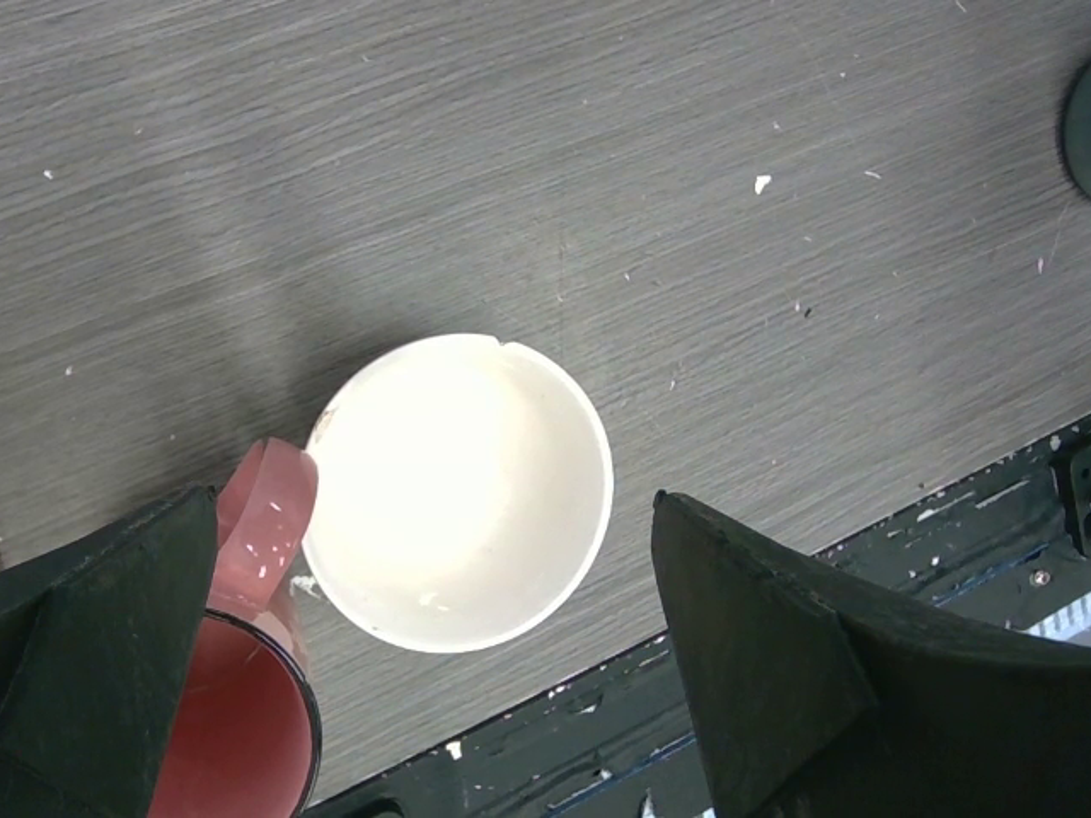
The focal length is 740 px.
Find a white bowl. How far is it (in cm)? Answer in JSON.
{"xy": [457, 438], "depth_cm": 31.4}
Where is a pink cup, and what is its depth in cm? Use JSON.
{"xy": [241, 757], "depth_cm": 23.3}
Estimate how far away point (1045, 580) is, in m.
0.425
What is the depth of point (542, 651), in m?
0.349
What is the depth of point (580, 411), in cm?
26.8
